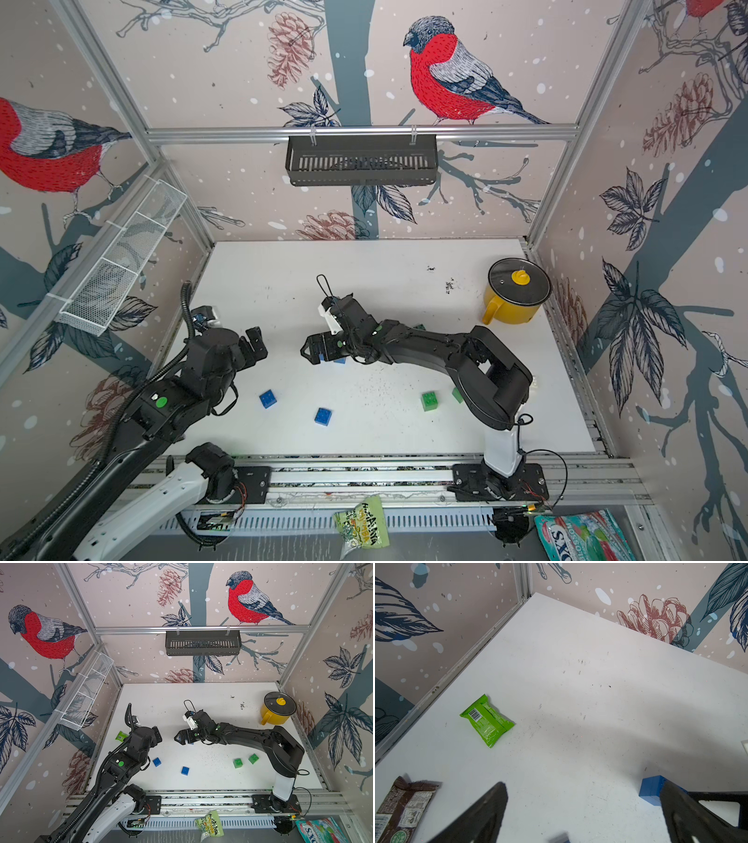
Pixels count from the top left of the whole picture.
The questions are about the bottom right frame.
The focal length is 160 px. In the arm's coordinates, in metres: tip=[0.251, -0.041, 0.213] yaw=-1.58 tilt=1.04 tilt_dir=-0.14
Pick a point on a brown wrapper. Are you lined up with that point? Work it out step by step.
Brown wrapper: pixel (401, 809)
Going straight down, the gripper lands at: (557, 798)
Gap right in the picture ≈ -0.208 m
Gap up in the picture ≈ -0.012 m
Picture right, in the arm's axes = (cos(yaw), sin(yaw)) = (cos(-1.58), sin(-1.58)) = (-0.009, -1.000)
Picture up, in the arm's axes = (-sin(yaw), cos(yaw)) = (1.000, -0.009)
Move = gap right * picture right + gap up * picture up = -0.208 * (-0.009, -1.000) + (-0.012) * (1.000, -0.009) = (-0.010, 0.208) m
Target = tip + move = (0.251, -0.041) + (-0.010, 0.208) = (0.241, 0.167) m
Length of the move = sqrt((-0.010)^2 + 0.208^2) = 0.208 m
Lined up (within 0.02 m)? 0.208 >= 0.02, so no
